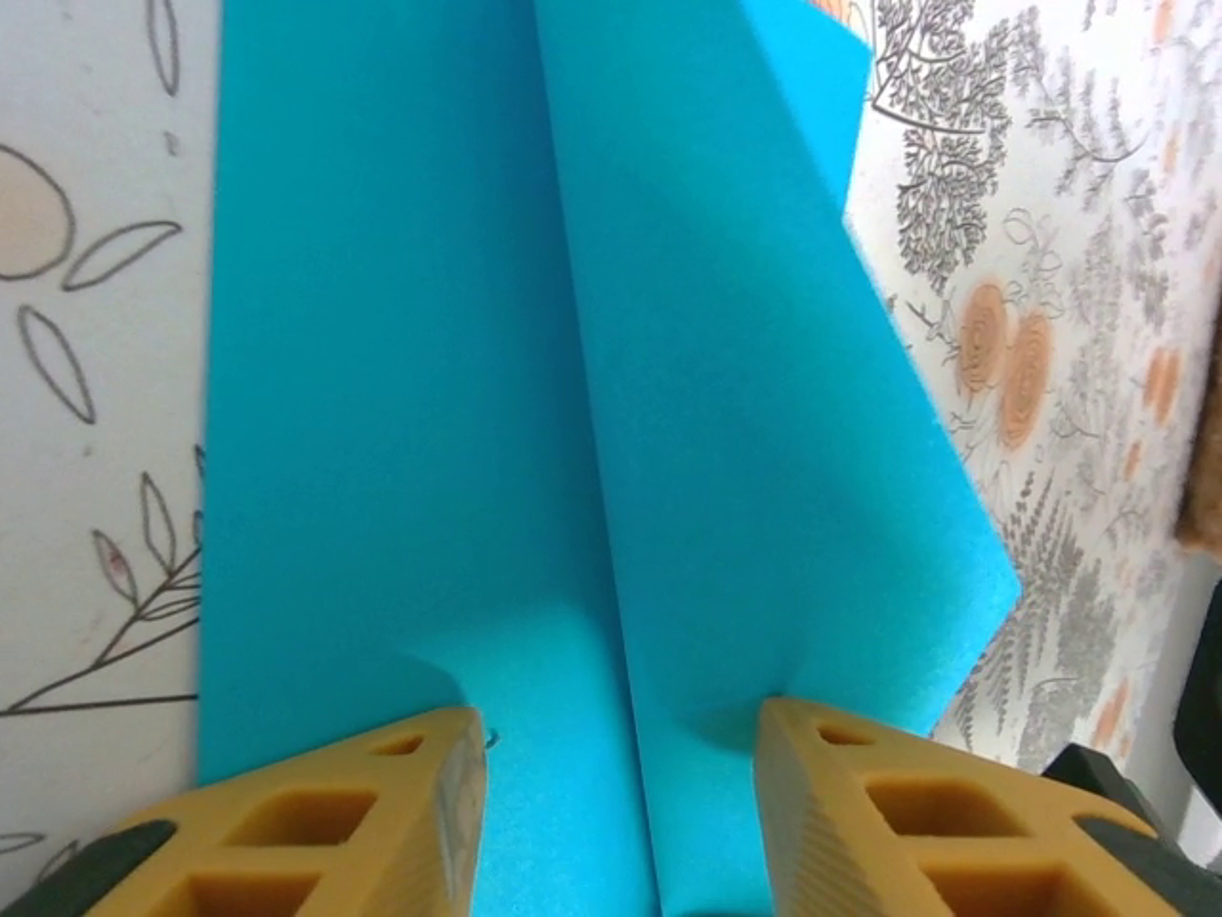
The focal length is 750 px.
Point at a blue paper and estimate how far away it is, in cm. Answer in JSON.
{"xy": [417, 501], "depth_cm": 8.1}
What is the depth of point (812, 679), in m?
0.096
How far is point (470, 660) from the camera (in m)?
0.089
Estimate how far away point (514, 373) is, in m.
0.086
